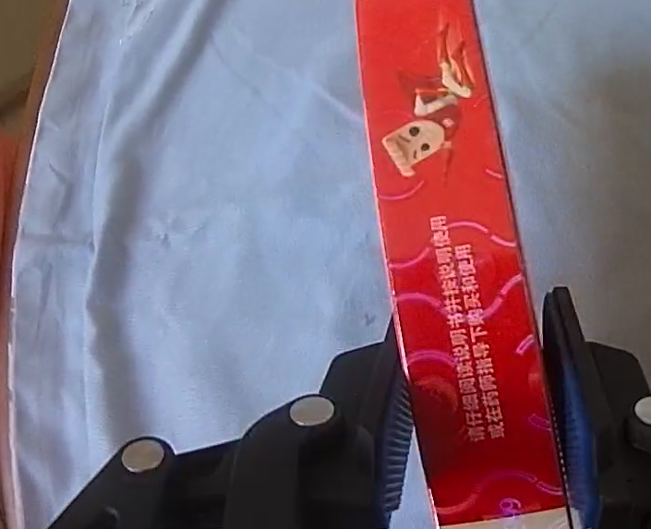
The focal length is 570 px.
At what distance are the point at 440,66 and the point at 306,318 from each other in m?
0.097

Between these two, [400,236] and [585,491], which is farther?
[400,236]

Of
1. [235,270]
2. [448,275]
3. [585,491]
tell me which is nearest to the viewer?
[585,491]

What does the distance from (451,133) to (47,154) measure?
183 millimetres

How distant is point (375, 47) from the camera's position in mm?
103

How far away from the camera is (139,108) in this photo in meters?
0.210

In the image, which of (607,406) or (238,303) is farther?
(238,303)

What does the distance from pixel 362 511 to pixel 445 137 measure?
0.064 metres

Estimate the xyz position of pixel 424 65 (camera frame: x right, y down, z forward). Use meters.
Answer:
(0.018, -0.037, 0.100)

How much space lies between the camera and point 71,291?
0.651 ft

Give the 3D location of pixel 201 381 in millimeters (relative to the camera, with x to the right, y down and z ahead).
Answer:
(-41, 38, 179)

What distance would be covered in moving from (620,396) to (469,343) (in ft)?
0.087

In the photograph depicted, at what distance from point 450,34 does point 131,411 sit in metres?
0.153

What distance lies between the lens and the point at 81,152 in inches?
8.36

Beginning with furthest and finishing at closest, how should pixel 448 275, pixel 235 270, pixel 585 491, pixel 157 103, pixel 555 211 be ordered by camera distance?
1. pixel 157 103
2. pixel 235 270
3. pixel 555 211
4. pixel 448 275
5. pixel 585 491

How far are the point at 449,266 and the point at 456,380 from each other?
0.019 meters

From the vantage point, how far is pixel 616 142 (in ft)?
0.532

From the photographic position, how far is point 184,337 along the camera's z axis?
0.605 feet

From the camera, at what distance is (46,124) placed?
0.717 ft

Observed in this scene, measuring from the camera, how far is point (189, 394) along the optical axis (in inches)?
7.05

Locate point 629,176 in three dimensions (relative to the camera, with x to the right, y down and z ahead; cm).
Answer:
(9.5, -2.6, 15.9)

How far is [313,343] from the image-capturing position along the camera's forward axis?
17.3cm

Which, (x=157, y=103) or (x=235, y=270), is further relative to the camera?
(x=157, y=103)
